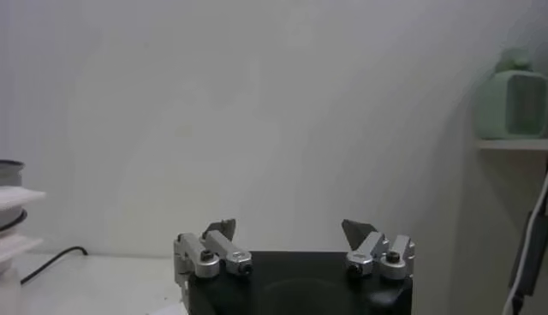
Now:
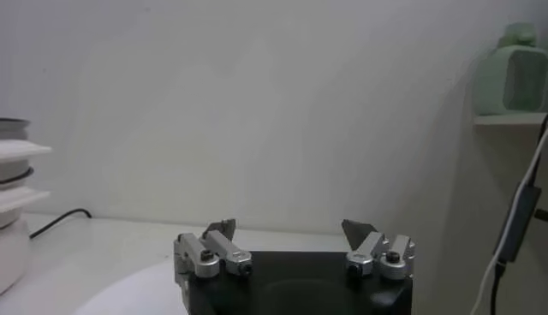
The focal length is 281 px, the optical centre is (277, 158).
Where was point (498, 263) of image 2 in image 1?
[516, 297]
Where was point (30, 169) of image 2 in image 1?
[23, 213]
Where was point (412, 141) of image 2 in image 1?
[415, 167]
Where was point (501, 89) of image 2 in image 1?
[502, 113]
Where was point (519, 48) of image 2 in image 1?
[517, 73]
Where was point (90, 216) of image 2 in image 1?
[86, 254]
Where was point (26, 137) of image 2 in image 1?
[19, 182]
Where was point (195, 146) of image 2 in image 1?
[195, 178]
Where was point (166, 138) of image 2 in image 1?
[165, 170]
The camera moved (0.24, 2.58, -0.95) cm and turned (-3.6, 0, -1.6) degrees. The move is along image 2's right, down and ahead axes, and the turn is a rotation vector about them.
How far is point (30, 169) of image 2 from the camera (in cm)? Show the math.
In image 1: (23, 213)
Lens distortion: small
Without the rotation = (23, 213) rotated by (3.6, 0, 1.6) degrees = (24, 188)
Disparity in y = 188 − 169 = 19 px
Pixels from centre = 188 − 158 = 30 px
Depth = (focal length × move down − pixels from centre × move ahead) / disparity = (281 × 2.58 − 30 × (-0.95)) / 19 = (724.98 − (-28.5)) / 19 = 753.48 / 19 = 39.7 cm
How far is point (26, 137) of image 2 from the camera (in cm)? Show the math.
In image 1: (19, 182)
Lens distortion: small
Without the rotation = (19, 182) rotated by (3.6, 0, 1.6) degrees = (19, 157)
Disparity in y = 157 − 137 = 20 px
Pixels from centre = 157 − 158 = -1 px
Depth = (focal length × move down − pixels from centre × move ahead) / disparity = (281 × 2.58 − (-1) × (-0.95)) / 20 = (724.98 − 0.95) / 20 = 724.03 / 20 = 36.2 cm
